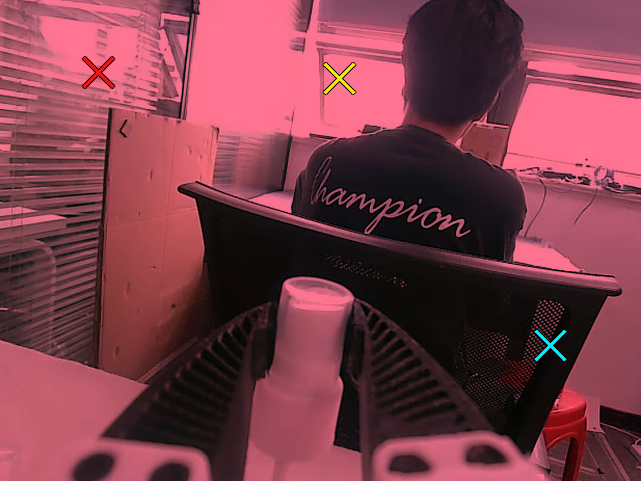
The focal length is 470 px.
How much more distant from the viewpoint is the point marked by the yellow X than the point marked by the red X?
1.14 m
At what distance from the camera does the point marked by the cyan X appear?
0.49 m
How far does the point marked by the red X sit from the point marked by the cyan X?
0.96 m
